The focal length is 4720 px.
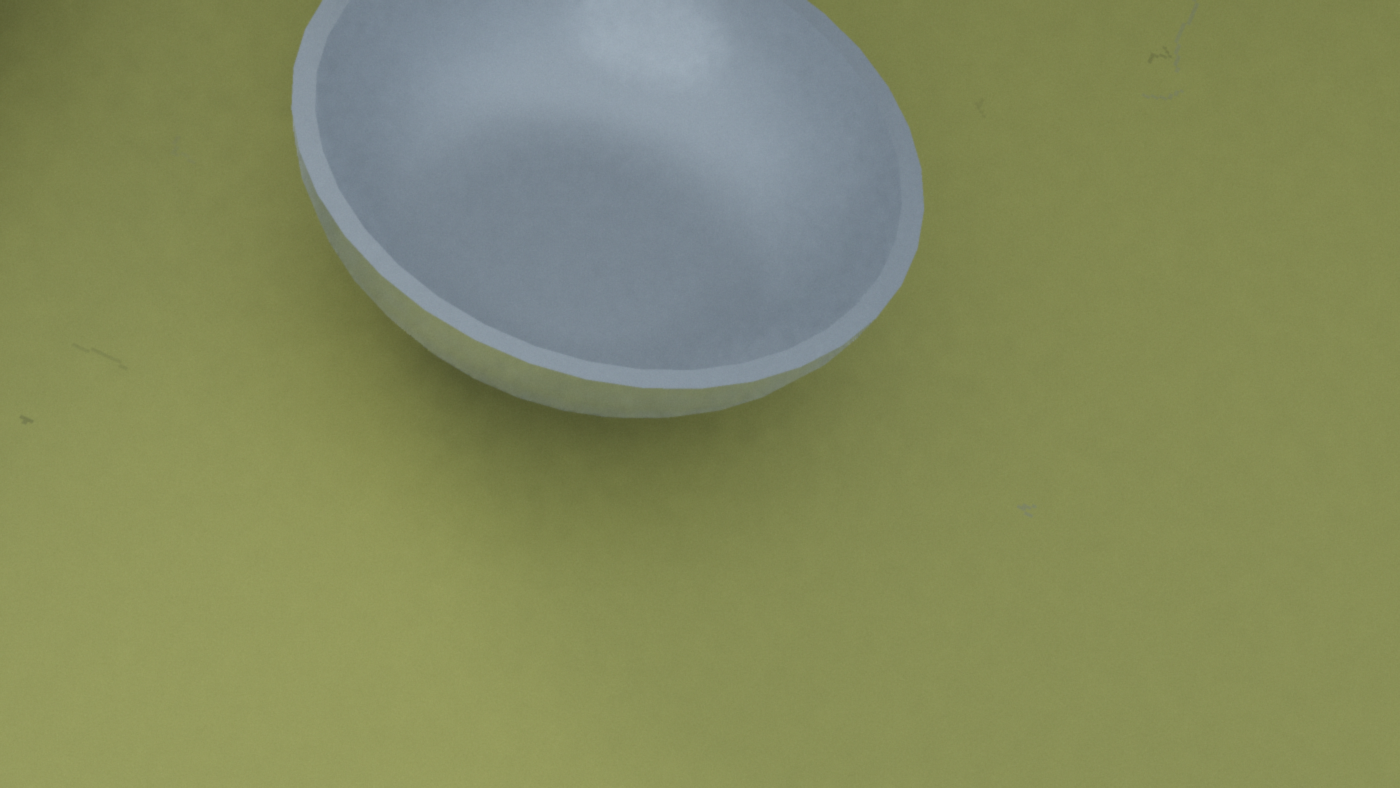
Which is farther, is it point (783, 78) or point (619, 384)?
point (783, 78)

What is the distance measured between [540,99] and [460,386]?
0.162ft

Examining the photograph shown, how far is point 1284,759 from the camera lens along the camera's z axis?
0.599 meters

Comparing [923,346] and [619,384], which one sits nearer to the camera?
[619,384]

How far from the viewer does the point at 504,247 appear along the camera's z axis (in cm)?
61.7

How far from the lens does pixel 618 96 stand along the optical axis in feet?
2.089

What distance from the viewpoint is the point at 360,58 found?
2.020 feet

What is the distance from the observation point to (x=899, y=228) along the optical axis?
1.992 ft

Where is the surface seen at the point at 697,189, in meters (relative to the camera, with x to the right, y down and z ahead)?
(0.000, -0.027, 0.632)

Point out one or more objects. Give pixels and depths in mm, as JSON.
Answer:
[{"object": "bowl", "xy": [610, 190], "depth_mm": 628}]

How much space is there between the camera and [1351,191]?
2.199 feet

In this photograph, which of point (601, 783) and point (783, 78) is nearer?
point (601, 783)

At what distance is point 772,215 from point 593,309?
0.101 feet

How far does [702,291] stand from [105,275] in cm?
7.8

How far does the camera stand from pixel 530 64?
634 millimetres

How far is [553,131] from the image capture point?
633 millimetres

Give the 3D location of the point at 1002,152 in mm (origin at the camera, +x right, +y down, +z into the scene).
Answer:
(42, -34, 658)

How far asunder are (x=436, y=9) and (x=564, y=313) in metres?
0.046
